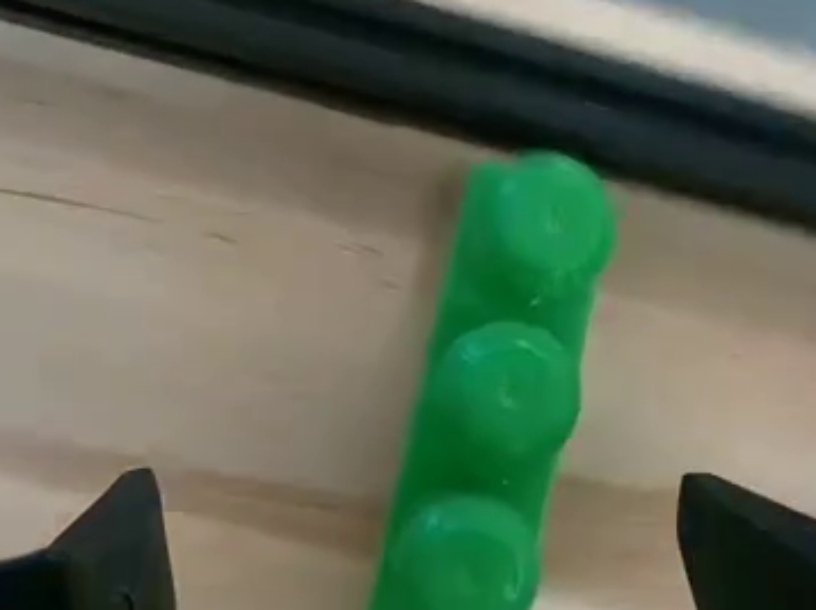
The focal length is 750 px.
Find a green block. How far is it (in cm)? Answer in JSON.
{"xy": [497, 410], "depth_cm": 13.0}
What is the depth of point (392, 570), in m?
0.139
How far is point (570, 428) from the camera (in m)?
0.134
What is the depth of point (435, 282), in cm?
16.9
